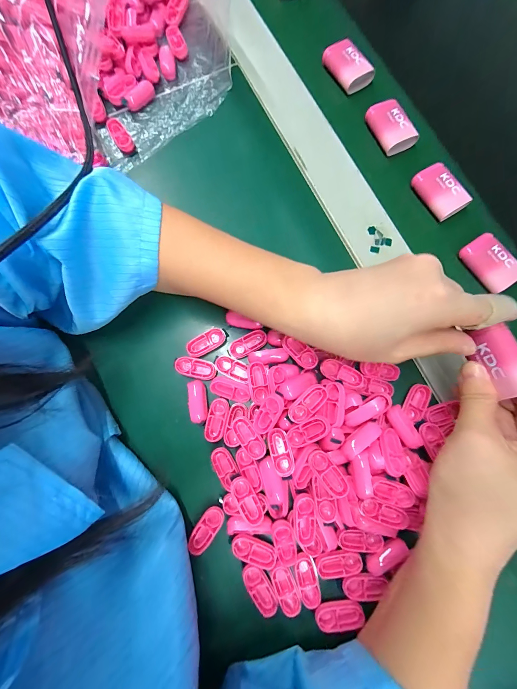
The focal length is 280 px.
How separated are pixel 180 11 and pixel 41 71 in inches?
6.22

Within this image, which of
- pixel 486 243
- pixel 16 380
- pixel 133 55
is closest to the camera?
pixel 16 380

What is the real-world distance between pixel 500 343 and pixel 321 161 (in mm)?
239

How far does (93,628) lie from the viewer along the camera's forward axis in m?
0.153

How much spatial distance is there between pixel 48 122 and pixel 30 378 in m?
0.247

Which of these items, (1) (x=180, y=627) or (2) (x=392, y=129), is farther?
(2) (x=392, y=129)

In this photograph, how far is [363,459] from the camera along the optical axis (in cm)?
20.3

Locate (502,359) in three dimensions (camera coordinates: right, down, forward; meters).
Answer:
(0.149, 0.009, 0.172)

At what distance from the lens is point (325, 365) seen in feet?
0.751

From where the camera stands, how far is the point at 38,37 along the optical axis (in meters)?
0.253

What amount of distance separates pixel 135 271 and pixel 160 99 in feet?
0.746

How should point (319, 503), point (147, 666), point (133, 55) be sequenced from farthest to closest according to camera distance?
1. point (133, 55)
2. point (319, 503)
3. point (147, 666)

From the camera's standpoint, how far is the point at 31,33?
0.252 m

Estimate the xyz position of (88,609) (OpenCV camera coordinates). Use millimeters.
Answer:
(-96, 148, 158)

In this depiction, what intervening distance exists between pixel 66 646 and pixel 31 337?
0.559 feet

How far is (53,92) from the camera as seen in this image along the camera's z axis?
10.49 inches

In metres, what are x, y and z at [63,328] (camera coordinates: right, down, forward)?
(-0.161, -0.013, 0.233)

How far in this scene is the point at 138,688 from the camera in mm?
137

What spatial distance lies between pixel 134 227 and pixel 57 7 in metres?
0.253

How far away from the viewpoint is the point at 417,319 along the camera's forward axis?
0.153 metres

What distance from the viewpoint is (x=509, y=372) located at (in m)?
0.169

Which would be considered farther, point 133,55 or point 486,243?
point 133,55

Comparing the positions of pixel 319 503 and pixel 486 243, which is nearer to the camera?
pixel 319 503
